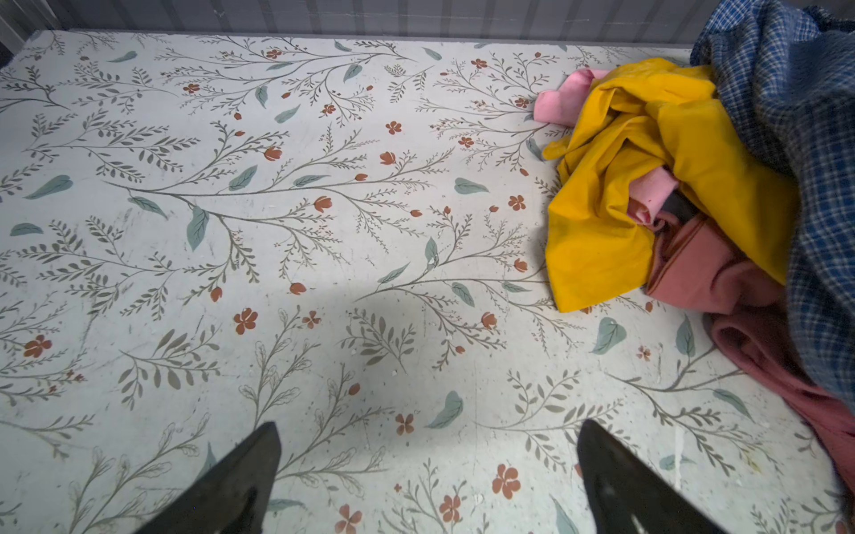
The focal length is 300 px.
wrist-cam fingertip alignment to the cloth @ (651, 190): right 17 cm and up 4 cm
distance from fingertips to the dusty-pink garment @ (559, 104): 33 cm
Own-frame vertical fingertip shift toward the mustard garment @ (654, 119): up
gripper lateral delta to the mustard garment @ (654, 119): right 17 cm
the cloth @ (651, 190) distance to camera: 22 cm
